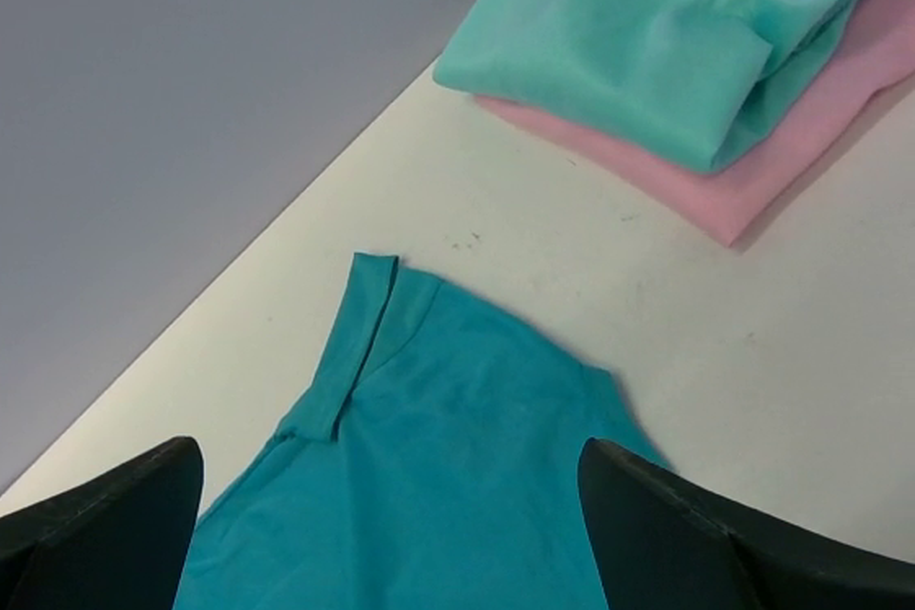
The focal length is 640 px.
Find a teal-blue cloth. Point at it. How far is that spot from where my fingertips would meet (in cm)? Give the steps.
Where the fingertips would meet: pixel (377, 442), depth ≈ 14.9 cm
Teal-blue cloth: pixel (680, 62), depth ≈ 31.2 cm
Ahead = object depth − fingertip depth = 31.2 − 14.9 = 16.3 cm
Right of the fingertips ≈ 14.6 cm
Down from the fingertips ≈ -16.5 cm
Distance = √(ahead² + right² + down²) = √(16.3² + 14.6² + (-16.5)²) = 27.4 cm
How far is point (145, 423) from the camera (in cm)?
60.3
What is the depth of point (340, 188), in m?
0.549
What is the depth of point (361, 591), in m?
0.406
